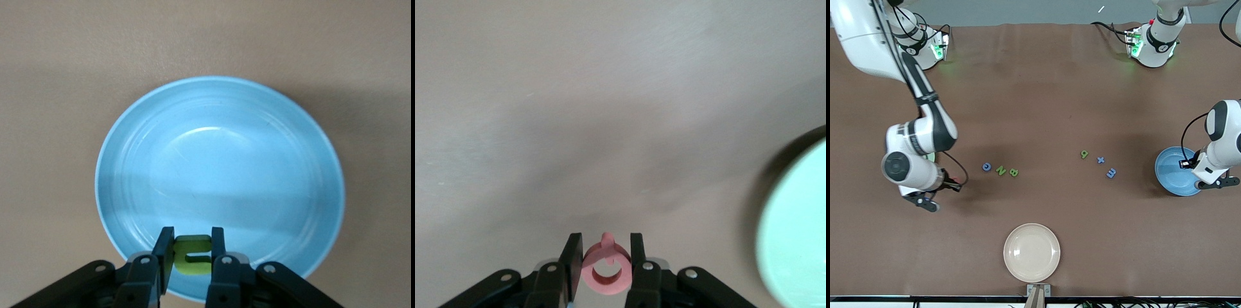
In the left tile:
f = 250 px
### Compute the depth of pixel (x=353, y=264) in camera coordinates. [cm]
The camera is 22.7 centimeters from pixel (x=353, y=264).

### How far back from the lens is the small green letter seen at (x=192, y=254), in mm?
154 millimeters, roughly.

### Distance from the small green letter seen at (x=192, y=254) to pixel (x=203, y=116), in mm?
105 millimeters or so.

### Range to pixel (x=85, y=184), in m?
About 0.240 meters from the camera.

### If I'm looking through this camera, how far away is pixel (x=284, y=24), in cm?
It's about 18.1 centimeters away.

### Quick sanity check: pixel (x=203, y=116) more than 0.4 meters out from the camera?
nope

